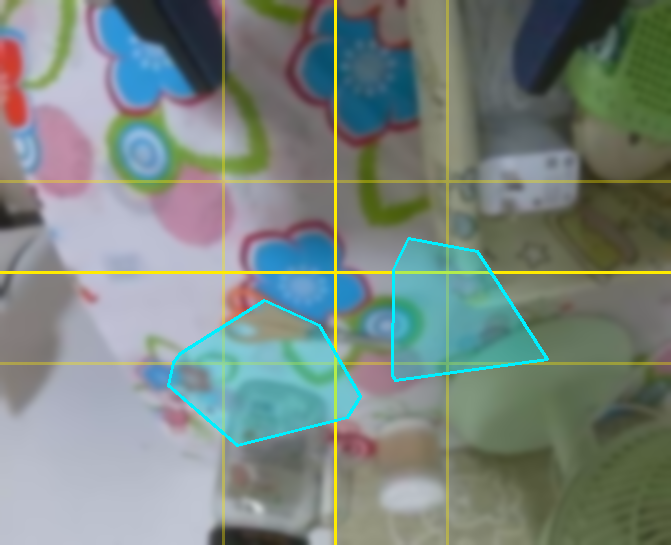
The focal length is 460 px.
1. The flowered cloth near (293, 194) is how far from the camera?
10.0in
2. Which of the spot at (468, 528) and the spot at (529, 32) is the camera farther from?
The spot at (468, 528)
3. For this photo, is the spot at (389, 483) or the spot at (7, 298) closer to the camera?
The spot at (389, 483)
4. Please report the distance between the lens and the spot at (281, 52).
8.0in
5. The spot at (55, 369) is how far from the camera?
23.4in
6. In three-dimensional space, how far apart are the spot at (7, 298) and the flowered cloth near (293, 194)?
19.5in
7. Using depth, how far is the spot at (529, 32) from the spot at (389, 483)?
13.3in
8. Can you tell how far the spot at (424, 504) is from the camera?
13.6in
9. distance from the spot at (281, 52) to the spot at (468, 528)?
16.2in
